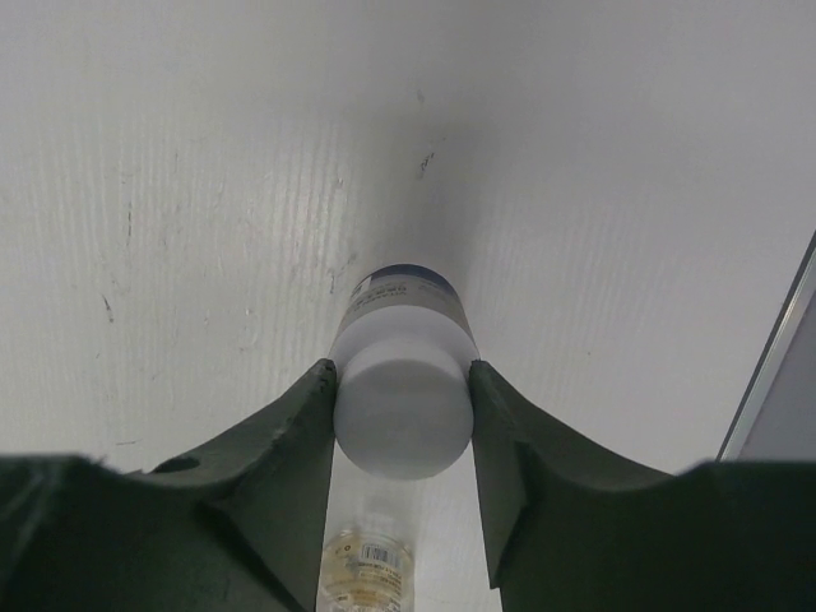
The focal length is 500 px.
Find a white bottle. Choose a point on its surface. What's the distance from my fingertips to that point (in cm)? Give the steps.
Where the fingertips would meet: at (405, 368), depth ≈ 14.9 cm
White bottle: at (403, 353), depth ≈ 13.2 cm
Ahead = object depth − fingertip depth = 13.2 − 14.9 = -1.7 cm
Right of the fingertips ≈ 0.0 cm
Down from the fingertips ≈ -0.6 cm
Total distance = √(ahead² + right² + down²) = √((-1.7)² + 0.0² + (-0.6)²) = 1.8 cm
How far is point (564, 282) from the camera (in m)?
0.210
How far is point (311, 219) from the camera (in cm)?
20.4
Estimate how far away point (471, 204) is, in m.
0.201
